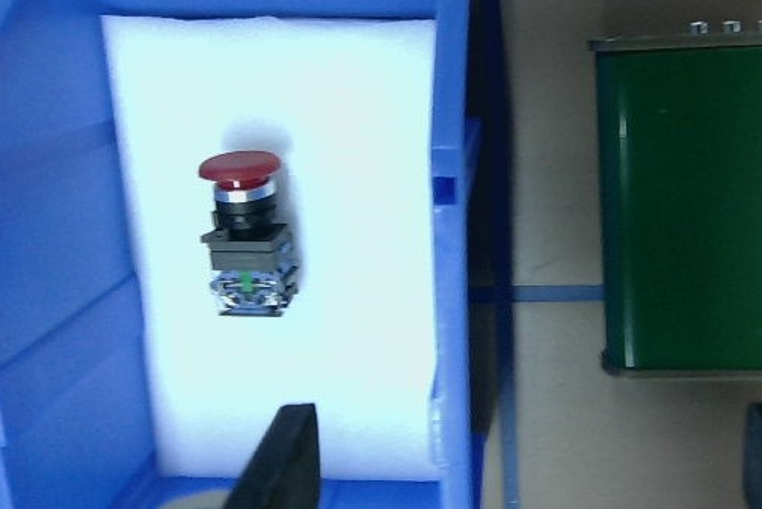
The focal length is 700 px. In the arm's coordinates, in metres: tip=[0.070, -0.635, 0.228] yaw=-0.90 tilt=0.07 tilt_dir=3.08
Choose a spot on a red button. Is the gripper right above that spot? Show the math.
Red button: at (240, 169)
Going straight down, the gripper lands at: (529, 199)
Offset right in the picture: about -0.134 m
Offset up in the picture: about 0.030 m
Picture right, in the arm's axes = (cos(yaw), sin(yaw)) = (cos(-0.90), sin(-0.90)) = (0.622, -0.783)
Picture up, in the arm's axes = (-sin(yaw), cos(yaw)) = (0.783, 0.622)
Move = offset right * picture right + offset up * picture up = -0.134 * (0.622, -0.783) + 0.030 * (0.783, 0.622) = (-0.060, 0.124) m
Goal = tip + move = (0.070, -0.635) + (-0.060, 0.124) = (0.010, -0.511) m
Length of the move = sqrt((-0.060)^2 + 0.124^2) = 0.138 m
Lined up (within 0.02 m)? 0.138 >= 0.02, so no
